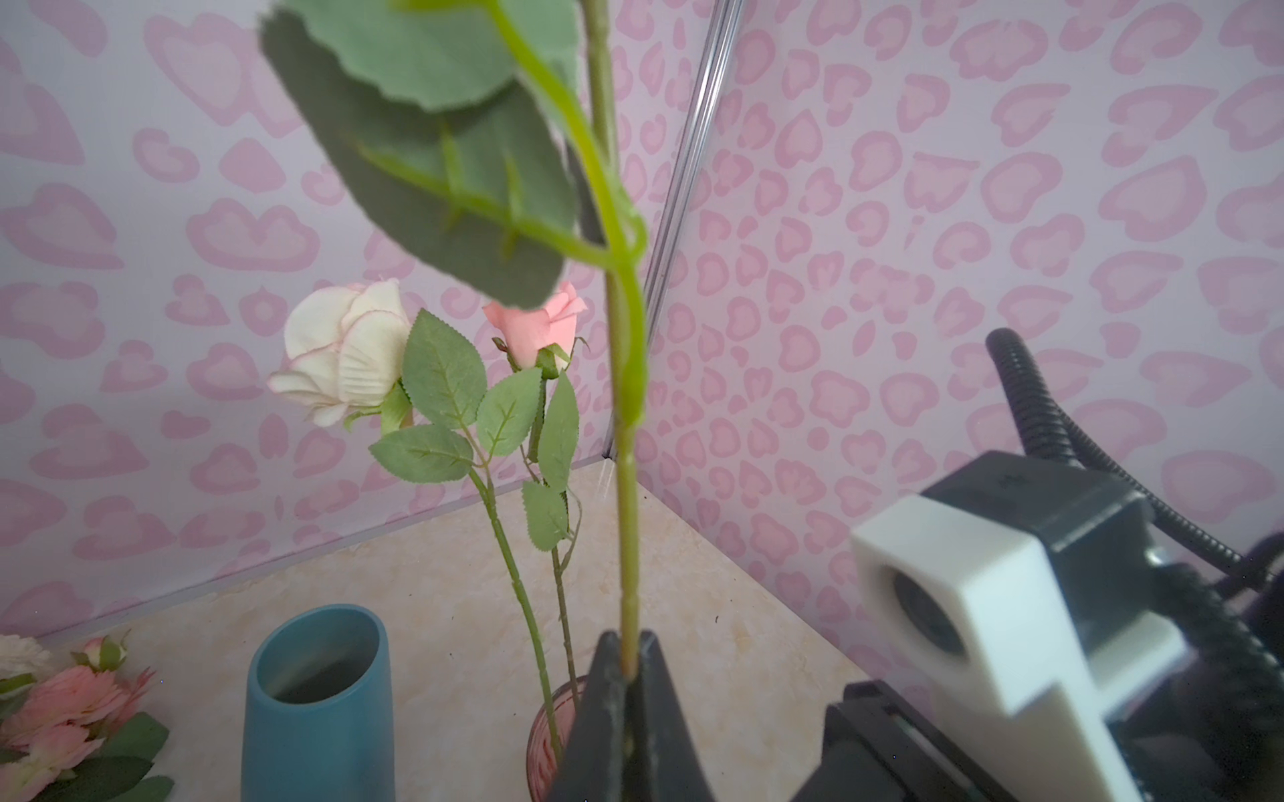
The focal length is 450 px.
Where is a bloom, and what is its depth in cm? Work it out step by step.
Pixel: (350, 324)
Edges: (319, 425), (362, 285)
Apparent span = sqrt((362 - 319)^2 + (425 - 285)^2) = 146 px
True span ≈ 7.1 cm
Distance from the camera = focal length * true span / apparent span = 450 * 7.1 / 146 = 21.9 cm
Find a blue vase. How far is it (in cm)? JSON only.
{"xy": [345, 764], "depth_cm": 27.6}
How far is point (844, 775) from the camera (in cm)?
12.4
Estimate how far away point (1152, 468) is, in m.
0.49
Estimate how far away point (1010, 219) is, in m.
0.54
